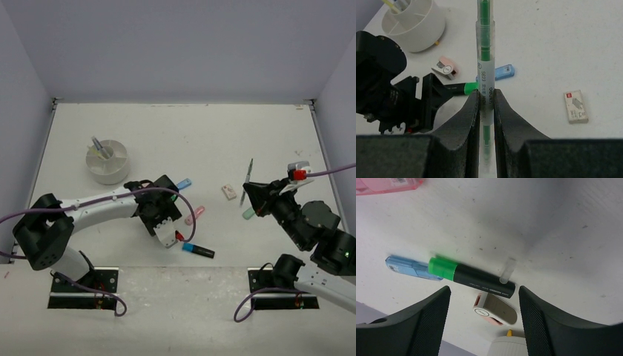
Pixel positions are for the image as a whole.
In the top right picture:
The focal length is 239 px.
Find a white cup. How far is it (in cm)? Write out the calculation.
Location: (415, 22)
Opposite edges: (394, 3), (437, 40)
Size in pixels = sqrt((437 - 394)^2 + (40 - 3)^2) = 57 px
Real size: about 14.0 cm
Distance from the camera = focal length * real size / size in pixels = 239 * 14.0 / 57 = 58.7 cm
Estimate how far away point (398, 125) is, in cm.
36.0
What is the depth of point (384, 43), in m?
0.31
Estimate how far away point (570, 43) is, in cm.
50.1
